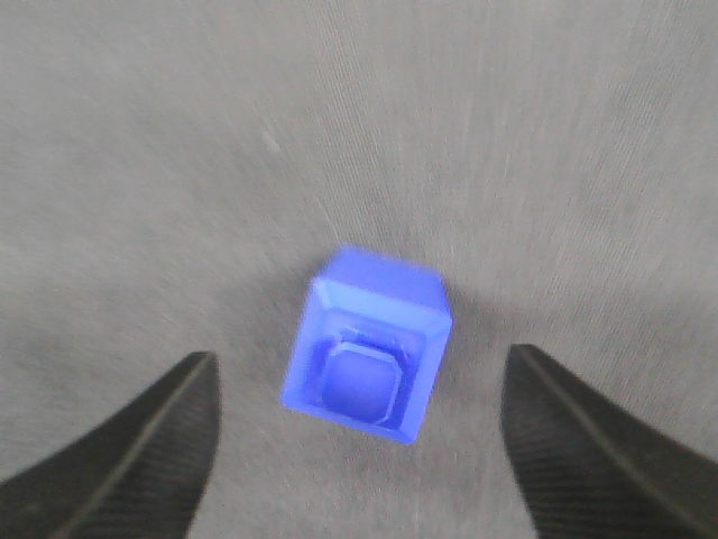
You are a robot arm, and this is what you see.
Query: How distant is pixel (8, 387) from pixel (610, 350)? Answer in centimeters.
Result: 26cm or so.
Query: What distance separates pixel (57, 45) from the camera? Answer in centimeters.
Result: That's 23cm.
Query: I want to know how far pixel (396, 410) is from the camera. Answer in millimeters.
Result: The camera is 162mm from pixel (396, 410).
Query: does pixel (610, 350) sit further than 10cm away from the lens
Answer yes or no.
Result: Yes
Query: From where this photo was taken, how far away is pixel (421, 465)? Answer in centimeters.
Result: That's 24cm.
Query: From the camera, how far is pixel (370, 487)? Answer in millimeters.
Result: Around 247mm.
